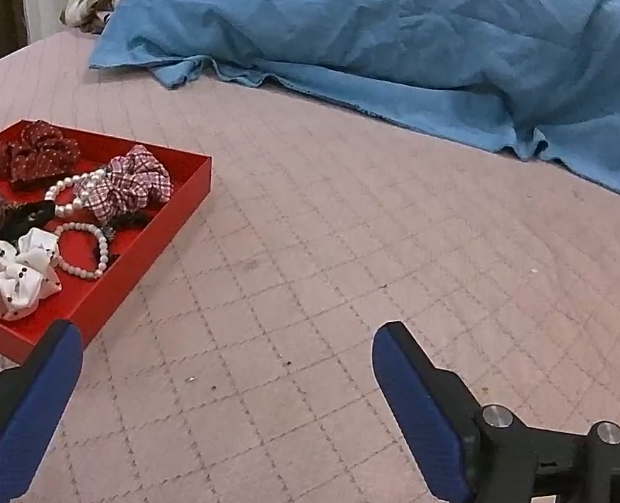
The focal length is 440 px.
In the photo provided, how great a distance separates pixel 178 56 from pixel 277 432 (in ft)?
2.04

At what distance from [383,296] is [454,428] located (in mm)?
243

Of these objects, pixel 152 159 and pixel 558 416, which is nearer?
pixel 558 416

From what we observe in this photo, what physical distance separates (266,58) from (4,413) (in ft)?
2.13

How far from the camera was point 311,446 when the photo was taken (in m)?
0.22

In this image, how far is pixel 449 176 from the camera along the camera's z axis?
1.547 feet

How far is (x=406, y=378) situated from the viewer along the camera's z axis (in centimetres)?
9.8

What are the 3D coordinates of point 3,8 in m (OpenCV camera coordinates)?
(-0.860, -0.701, 0.876)

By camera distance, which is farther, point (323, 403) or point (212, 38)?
point (212, 38)

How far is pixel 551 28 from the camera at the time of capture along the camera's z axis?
1.599 feet

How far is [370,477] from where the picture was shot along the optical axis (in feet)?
0.68

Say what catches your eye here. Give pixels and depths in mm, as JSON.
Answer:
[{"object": "blue blanket", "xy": [412, 23], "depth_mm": 540}, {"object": "pink plaid scrunchie", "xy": [136, 182], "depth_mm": 329}, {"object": "red tray", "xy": [138, 267], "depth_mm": 284}, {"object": "dark red dotted scrunchie", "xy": [33, 151], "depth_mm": 352}, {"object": "white dotted scrunchie", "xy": [5, 278], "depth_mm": 226}]

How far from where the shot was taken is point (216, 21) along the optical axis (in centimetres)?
59.7

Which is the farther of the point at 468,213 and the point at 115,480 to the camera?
the point at 468,213

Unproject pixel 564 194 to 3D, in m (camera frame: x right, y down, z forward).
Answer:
(0.324, -0.060, 0.477)

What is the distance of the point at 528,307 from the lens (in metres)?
0.33

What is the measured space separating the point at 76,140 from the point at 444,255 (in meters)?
0.37

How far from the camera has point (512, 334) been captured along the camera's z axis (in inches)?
11.91
